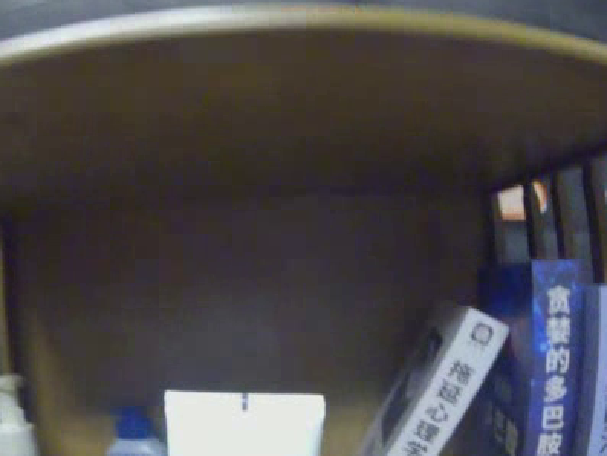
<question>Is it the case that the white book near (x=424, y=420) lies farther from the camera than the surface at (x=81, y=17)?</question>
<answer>No.</answer>
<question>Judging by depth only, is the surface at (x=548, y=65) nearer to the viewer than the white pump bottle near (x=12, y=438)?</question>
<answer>Yes.</answer>
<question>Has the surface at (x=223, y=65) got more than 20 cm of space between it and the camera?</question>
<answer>Yes.</answer>
